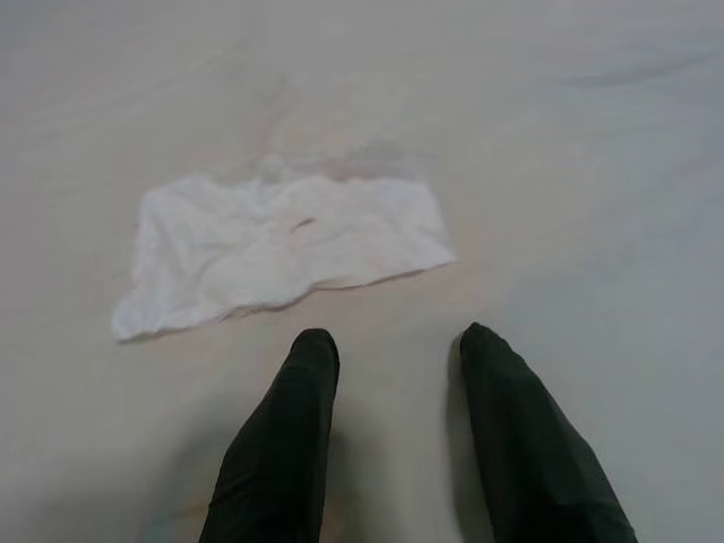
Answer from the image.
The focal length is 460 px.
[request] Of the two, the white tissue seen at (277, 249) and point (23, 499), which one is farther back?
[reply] the white tissue seen at (277, 249)
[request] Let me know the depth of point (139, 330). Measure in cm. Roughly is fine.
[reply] approximately 11 cm
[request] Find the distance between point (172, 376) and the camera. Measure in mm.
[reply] approximately 103 mm
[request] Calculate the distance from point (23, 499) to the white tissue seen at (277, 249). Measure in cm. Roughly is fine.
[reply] approximately 7 cm
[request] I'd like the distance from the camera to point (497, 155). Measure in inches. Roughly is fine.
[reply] approximately 5 in
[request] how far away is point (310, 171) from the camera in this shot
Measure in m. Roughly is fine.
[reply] approximately 0.14 m
